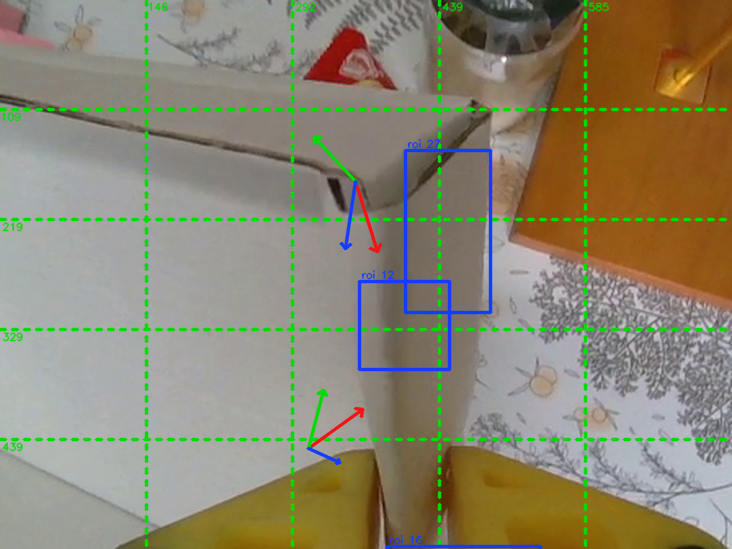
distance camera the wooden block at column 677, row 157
301 mm
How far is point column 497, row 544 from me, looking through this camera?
66 mm
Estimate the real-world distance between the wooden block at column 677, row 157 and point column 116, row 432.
271 mm
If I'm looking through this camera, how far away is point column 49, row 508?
191 mm
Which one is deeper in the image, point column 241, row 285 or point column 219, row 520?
point column 241, row 285
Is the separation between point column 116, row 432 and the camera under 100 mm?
no
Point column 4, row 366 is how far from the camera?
183 mm
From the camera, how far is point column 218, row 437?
158 mm
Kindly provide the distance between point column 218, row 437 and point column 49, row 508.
71 mm
